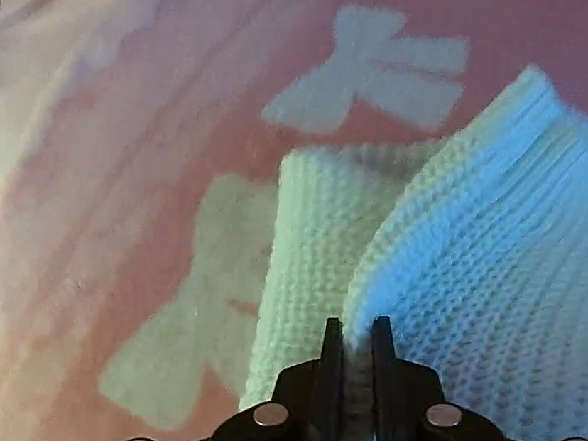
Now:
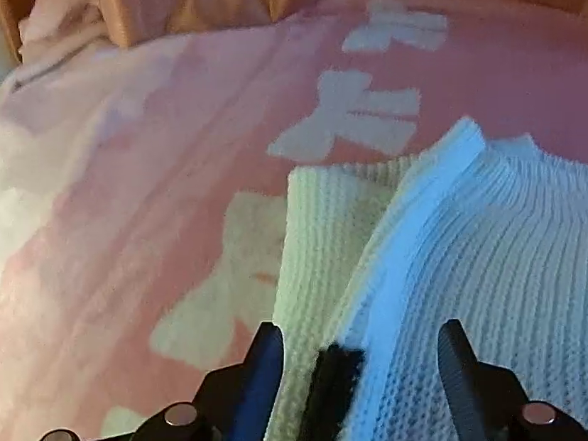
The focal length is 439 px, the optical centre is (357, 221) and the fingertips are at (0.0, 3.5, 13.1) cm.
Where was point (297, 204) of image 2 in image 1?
[291, 202]
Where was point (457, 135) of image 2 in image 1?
[514, 95]
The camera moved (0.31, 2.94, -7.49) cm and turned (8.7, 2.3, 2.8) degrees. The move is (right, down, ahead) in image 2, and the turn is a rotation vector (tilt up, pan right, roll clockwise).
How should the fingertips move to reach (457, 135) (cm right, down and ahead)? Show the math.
Match in image 1: (514, 95)
Lens distortion: too large to triangulate
Depth by eye ≈ 23.6 cm
Right of the camera ≈ 5.5 cm
Down from the camera ≈ -4.8 cm
From the fingertips = (right, down, depth) - fingertips = (5.5, -4.8, 23.6) - (0.0, 3.5, 13.1) = (5.5, -8.3, 10.5) cm
Would the fingertips close on that exact spot? no
